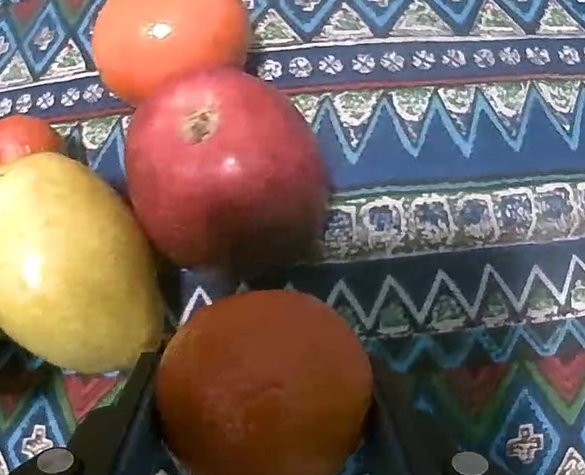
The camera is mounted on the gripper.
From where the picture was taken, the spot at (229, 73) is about 15.5 centimetres away.
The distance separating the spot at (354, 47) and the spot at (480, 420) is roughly 16.5 centimetres.
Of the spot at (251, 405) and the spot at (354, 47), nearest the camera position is the spot at (251, 405).
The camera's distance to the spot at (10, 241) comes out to 13.5 centimetres.
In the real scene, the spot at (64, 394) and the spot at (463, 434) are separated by 14.7 centimetres, point to point.
